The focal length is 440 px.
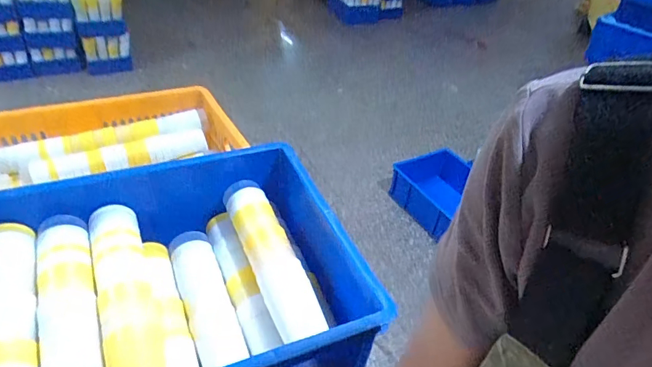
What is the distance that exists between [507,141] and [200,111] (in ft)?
3.074

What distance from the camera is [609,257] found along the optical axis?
7.94 inches

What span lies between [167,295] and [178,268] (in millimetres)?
53

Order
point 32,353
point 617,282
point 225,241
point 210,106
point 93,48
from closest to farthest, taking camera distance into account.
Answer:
point 617,282 → point 32,353 → point 225,241 → point 210,106 → point 93,48

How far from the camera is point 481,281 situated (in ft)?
0.858

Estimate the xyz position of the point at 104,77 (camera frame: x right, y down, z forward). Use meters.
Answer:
(-1.186, -0.568, 2.319)

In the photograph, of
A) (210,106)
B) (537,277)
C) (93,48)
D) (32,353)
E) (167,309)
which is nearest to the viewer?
(537,277)

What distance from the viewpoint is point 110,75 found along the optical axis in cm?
232.7

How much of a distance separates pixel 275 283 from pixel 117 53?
82.20 inches

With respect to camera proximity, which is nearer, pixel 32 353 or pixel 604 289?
pixel 604 289

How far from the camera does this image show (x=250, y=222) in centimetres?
60.3

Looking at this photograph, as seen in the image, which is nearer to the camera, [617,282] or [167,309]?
[617,282]

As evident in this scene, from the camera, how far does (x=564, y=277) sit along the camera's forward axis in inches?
8.56

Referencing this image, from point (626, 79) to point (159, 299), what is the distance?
20.51 inches

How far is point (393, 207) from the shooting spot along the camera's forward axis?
73.10 inches

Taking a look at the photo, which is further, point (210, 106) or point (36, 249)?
point (210, 106)

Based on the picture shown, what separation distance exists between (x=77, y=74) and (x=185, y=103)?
5.317 feet

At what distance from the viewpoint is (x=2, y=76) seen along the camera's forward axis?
207.5 centimetres

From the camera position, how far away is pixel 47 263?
1.707ft

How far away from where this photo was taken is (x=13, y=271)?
513mm

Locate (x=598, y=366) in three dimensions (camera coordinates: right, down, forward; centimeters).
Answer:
(13.0, 8.7, 21.0)

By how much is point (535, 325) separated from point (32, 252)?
1.884 ft

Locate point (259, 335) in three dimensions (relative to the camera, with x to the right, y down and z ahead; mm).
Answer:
(-85, 194, 553)
